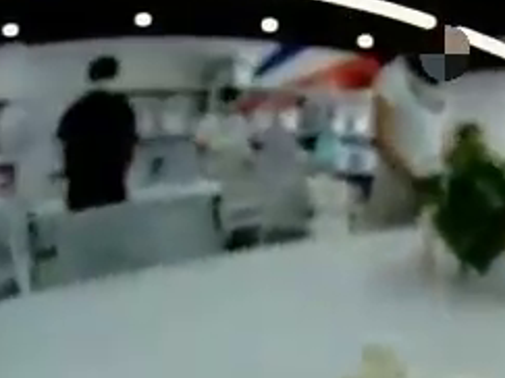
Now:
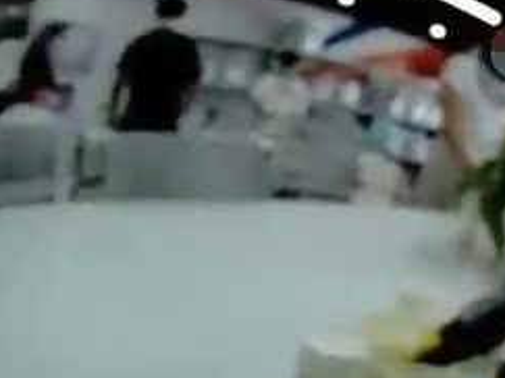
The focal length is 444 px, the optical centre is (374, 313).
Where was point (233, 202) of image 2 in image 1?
[191, 262]
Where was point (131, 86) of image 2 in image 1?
[73, 157]
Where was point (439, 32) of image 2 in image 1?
[367, 41]
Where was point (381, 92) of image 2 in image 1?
[320, 112]
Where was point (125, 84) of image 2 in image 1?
[67, 154]
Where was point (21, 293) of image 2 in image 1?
out of view
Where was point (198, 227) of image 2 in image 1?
[160, 299]
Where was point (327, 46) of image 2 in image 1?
[259, 76]
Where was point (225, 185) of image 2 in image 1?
[180, 247]
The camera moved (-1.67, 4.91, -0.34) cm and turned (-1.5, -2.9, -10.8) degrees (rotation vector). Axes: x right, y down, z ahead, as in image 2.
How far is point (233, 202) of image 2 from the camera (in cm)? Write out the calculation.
In image 1: (191, 262)
Lens distortion: too large to triangulate
Depth by eye ≈ 112.3 cm
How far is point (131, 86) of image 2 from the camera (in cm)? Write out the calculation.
In image 1: (73, 157)
Lens distortion: too large to triangulate
Depth by eye ≈ 192.3 cm
